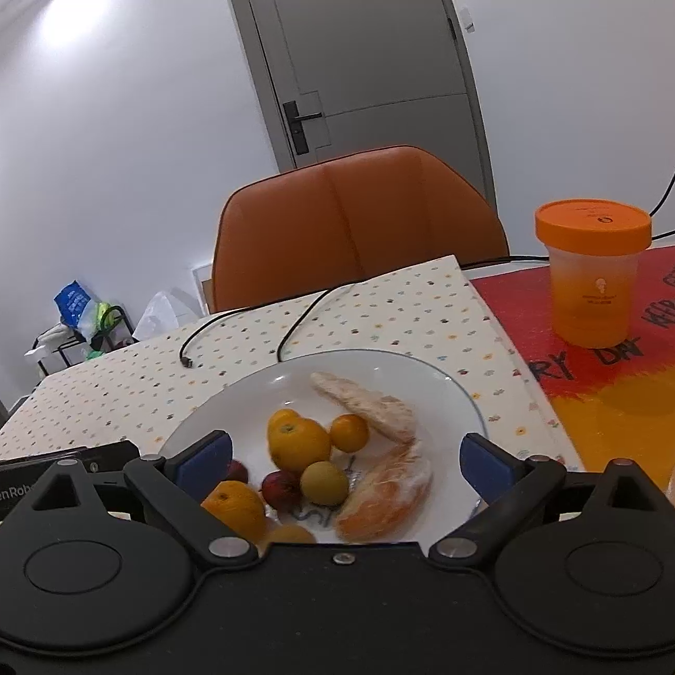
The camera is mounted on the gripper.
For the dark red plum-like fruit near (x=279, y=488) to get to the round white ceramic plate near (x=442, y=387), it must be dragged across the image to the right.
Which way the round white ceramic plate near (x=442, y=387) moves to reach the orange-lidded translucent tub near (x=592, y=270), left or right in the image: right.
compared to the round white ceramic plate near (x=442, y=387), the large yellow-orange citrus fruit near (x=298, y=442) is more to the left in this shot.
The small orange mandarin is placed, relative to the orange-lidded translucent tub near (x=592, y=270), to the left in this shot.
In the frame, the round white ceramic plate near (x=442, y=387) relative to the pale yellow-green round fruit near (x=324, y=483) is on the right.
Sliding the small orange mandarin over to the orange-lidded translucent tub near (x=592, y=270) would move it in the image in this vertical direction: up.
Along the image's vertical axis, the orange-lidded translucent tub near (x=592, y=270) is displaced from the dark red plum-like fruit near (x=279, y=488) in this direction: up.
